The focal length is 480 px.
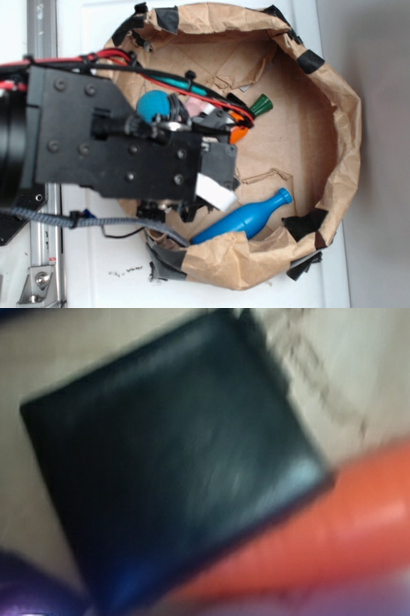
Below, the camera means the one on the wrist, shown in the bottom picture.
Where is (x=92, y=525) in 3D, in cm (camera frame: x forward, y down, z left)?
(8.7, 1.2, 2.0)

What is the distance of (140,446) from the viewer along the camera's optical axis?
0.09 meters

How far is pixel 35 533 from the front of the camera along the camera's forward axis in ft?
0.36

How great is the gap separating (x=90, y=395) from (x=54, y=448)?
1.2 cm

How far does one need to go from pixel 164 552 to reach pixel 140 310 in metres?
0.06

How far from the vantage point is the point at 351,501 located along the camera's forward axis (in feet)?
0.35

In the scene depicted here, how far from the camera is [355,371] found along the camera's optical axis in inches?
4.47

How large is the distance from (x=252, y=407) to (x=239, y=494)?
0.02 metres

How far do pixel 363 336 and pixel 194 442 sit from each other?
0.180 feet

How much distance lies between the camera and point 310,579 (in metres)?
0.11

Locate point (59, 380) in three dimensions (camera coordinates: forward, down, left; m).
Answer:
(0.109, -0.019, 0.033)

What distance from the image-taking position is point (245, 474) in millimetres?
87

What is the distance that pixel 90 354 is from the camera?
109mm

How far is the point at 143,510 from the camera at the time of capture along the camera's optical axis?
87 mm

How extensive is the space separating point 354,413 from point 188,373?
48mm

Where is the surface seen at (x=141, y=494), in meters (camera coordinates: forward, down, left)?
(0.087, 0.006, 0.012)

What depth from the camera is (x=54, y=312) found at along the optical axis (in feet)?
0.35

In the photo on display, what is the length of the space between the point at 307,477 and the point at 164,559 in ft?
0.10
